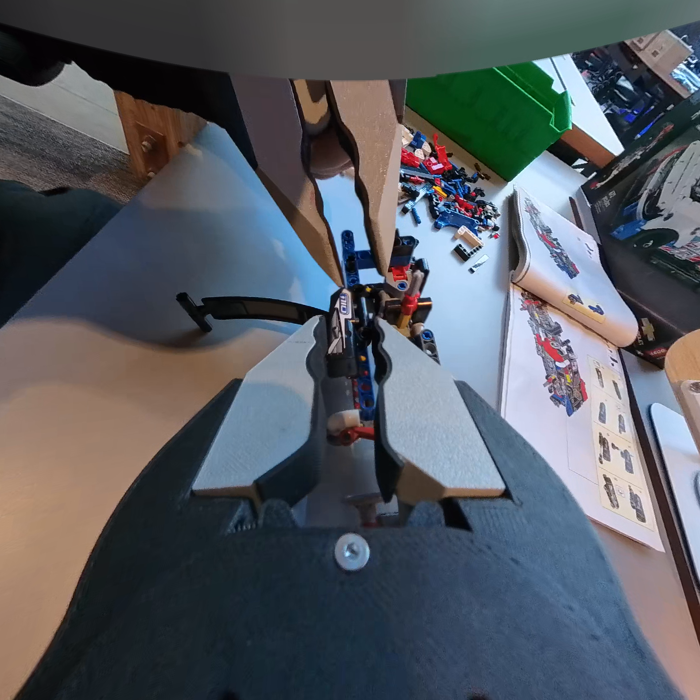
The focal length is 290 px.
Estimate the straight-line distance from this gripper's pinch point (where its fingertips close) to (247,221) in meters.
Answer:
0.181

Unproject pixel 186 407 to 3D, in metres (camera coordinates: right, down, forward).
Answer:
(-0.104, 0.037, 0.187)

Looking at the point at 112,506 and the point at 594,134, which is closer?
the point at 112,506

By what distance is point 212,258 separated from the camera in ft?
0.785

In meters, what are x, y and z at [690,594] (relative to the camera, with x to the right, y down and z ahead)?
(0.326, 0.234, 0.281)

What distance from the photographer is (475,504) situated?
0.061 m

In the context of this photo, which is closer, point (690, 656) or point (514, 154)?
point (690, 656)

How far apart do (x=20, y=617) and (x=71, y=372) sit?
0.114 metres

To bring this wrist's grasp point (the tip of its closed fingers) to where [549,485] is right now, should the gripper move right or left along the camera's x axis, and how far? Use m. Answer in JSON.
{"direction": "right", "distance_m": 0.044}

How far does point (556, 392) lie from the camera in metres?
0.328

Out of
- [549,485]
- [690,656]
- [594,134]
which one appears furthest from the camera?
[594,134]

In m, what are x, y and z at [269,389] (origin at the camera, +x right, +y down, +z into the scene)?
(-0.025, 0.012, 0.090)

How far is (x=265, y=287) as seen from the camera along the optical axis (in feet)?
0.811

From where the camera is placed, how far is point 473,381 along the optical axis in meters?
0.291

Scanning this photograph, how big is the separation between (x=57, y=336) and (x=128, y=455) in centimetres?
8.6

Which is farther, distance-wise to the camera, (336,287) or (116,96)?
(116,96)

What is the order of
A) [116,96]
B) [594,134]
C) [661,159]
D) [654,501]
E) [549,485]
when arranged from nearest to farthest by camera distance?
[549,485] → [654,501] → [661,159] → [594,134] → [116,96]

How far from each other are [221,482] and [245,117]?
0.147 metres

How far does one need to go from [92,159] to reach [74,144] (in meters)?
0.078

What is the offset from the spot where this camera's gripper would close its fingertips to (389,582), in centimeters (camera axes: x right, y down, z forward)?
(0.7, 5.1, -10.7)

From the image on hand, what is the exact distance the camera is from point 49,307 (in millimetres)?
182

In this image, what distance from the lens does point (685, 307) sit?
1.331 feet

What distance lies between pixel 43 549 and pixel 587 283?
0.612 m

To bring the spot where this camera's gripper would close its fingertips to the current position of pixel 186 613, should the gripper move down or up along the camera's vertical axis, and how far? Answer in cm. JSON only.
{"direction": "down", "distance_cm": 5.2}

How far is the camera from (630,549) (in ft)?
0.905

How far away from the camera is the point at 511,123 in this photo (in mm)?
454

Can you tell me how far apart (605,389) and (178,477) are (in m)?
0.460
